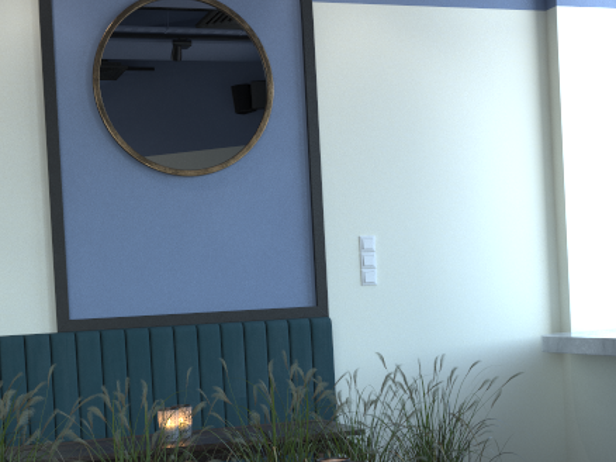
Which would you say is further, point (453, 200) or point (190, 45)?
point (453, 200)

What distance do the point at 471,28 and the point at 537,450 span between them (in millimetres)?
2200

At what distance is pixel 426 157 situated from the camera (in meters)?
6.32

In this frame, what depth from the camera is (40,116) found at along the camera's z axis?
5708 mm

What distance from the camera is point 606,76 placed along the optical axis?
6564 millimetres

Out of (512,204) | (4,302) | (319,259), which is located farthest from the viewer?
(512,204)

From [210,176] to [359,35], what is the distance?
1045 mm

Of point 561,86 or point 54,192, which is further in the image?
point 561,86

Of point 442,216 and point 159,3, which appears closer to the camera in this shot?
point 159,3

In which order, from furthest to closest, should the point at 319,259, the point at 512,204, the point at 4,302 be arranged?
the point at 512,204, the point at 319,259, the point at 4,302

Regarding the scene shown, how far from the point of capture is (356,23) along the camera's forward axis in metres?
6.24

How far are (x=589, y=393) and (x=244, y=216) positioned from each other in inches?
77.5

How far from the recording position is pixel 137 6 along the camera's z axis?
586 cm

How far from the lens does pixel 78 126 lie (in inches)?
227

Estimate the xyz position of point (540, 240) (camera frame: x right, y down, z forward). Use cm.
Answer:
(122, 5, 650)

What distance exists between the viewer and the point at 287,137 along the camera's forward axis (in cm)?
608

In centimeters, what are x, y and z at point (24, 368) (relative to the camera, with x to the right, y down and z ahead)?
(-125, 61, 554)

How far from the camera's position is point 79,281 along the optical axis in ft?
18.7

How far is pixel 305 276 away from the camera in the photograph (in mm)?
6066

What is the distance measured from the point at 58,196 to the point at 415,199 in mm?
1766

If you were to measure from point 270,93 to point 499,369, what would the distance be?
1.83 m

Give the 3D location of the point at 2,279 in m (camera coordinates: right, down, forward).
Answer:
(-1.36, 0.22, 5.60)

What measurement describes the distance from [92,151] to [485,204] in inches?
79.2
